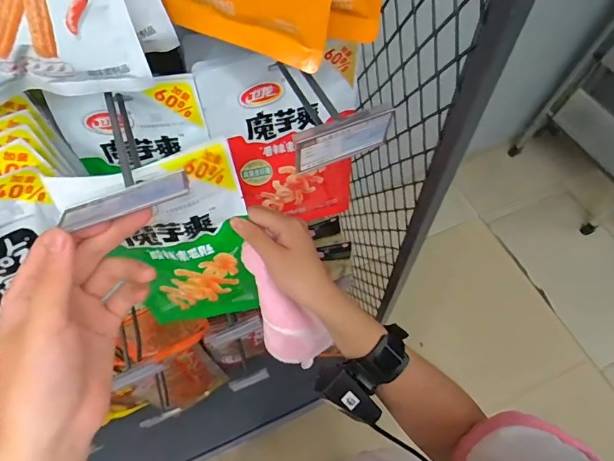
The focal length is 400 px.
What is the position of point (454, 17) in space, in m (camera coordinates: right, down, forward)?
(0.099, -0.143, 0.271)

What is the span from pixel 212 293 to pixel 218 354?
62.3 centimetres

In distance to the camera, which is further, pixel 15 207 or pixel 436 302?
pixel 436 302

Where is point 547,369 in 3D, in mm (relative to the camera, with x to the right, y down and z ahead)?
(847, 487, 1420)

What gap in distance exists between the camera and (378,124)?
1.015ft

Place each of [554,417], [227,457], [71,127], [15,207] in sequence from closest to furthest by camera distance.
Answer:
[15,207] < [71,127] < [227,457] < [554,417]

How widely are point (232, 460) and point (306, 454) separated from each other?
22.5 centimetres

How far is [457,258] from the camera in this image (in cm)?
158.7

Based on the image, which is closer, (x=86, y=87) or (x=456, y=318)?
(x=86, y=87)

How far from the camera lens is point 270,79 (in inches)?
16.09

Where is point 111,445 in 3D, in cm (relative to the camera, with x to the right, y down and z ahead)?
(-51.6, 56.9, 106.8)

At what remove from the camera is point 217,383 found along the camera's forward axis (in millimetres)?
1057

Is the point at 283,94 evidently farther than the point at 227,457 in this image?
No

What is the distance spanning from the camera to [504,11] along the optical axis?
0.23m

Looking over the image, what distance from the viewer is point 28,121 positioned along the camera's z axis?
1.231 ft

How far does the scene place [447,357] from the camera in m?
1.64

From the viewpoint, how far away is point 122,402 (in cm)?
101.9

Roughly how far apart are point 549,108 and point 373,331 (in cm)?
159.6

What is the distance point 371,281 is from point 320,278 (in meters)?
0.35

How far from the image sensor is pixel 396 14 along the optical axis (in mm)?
335

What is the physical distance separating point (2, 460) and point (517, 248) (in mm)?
2201

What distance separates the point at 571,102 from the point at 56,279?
1743 millimetres

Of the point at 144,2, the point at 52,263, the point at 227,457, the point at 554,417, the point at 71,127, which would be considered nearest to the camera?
the point at 52,263
